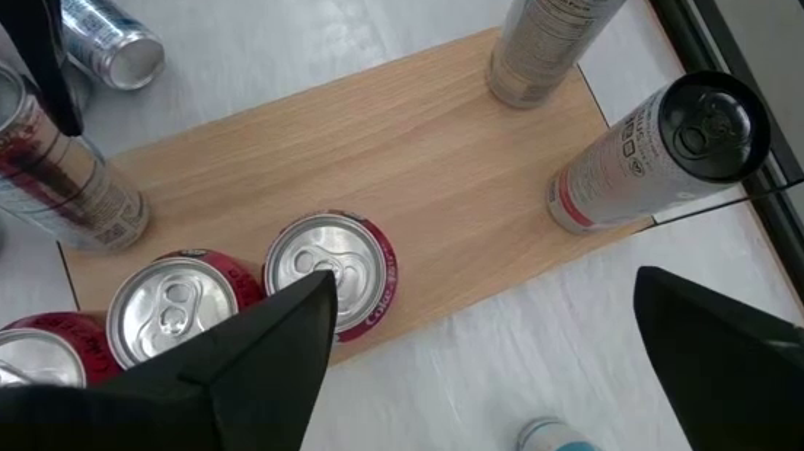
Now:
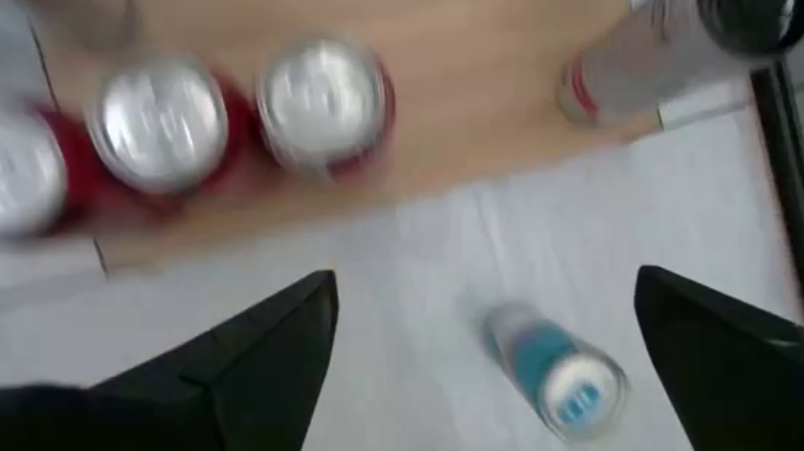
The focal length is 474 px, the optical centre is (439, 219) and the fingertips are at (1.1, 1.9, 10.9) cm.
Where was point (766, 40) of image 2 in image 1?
[729, 167]
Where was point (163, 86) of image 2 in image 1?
[177, 283]
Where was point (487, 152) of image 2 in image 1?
[489, 272]
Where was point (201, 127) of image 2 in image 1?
[213, 314]
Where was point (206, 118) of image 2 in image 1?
[218, 306]
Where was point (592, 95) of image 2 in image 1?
[580, 210]
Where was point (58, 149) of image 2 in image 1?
[76, 354]
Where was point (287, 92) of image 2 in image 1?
[292, 271]
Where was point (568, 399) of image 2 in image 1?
out of view
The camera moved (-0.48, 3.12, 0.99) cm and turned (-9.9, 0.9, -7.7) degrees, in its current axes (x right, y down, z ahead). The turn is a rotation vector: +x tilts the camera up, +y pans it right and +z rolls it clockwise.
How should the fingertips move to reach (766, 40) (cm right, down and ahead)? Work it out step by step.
In image 1: (729, 167)
Lens distortion: small
Corrected for the turn = (729, 167) rotated by (9.9, -0.9, 7.7) degrees = (737, 123)
Disparity in y = 123 - 40 = 83 px
Pixels from centre = 123 - 219 = -96 px
Depth = (focal length · move down - pixels from centre · move ahead) / disparity = (474 · 3.12 - (-96) · 0.99) / 83 = (1478.88 - (-95.04)) / 83 = 1573.92 / 83 = 19.0 cm
Right of the camera ≈ 13.3 cm
Down from the camera ≈ -7.3 cm
Offset = (right, down, depth) - fingertips = (13.3, -7.3, 19.0) - (1.1, 1.9, 10.9) = (12.2, -9.2, 8.1) cm
Between the fingers? no
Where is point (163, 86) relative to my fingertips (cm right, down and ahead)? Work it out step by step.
In image 1: (177, 283)
Lens distortion: small
Corrected for the turn = (177, 283) rotated by (9.9, -0.9, 7.7) degrees = (167, 165)
Disparity in y = 165 - 86 = 79 px
Pixels from centre = 165 - 219 = -54 px
Depth = (focal length · move down - pixels from centre · move ahead) / disparity = (474 · 3.12 - (-54) · 0.99) / 79 = (1478.88 - (-53.46)) / 79 = 1532.34 / 79 = 19.4 cm
Right of the camera = (x - centre x) · depth / focal length = (163 - 439) · 19.4 / 474 = -11.3 cm
Down from the camera = (y - centre y) · depth / focal length = (86 - 219) · 19.4 / 474 = -5.4 cm
Offset = (right, down, depth) - fingertips = (-11.3, -5.4, 19.4) - (1.1, 1.9, 10.9) = (-12.4, -7.3, 8.5) cm
Between the fingers? no
